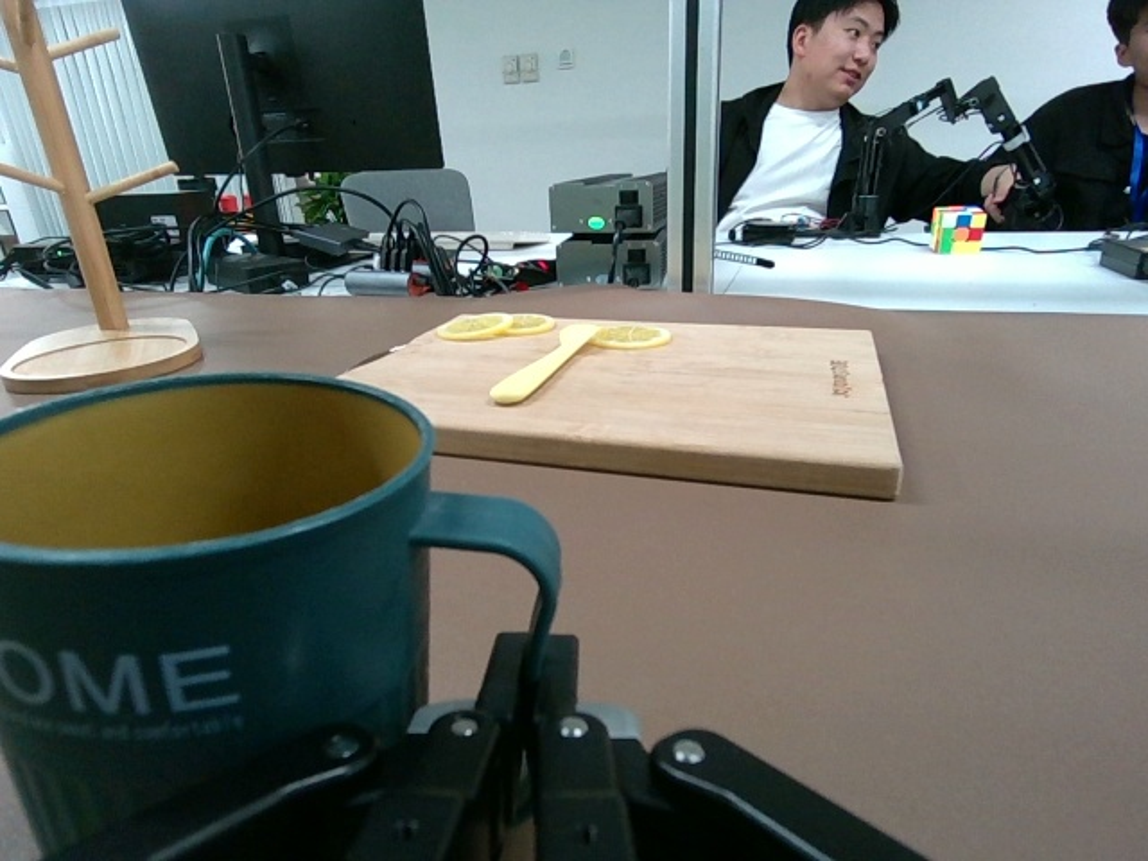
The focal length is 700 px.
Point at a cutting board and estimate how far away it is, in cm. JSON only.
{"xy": [730, 404], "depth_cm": 37.2}
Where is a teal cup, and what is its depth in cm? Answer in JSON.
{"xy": [140, 628], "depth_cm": 8.7}
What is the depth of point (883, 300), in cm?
72.1
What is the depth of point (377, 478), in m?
0.142
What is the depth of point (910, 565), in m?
0.254
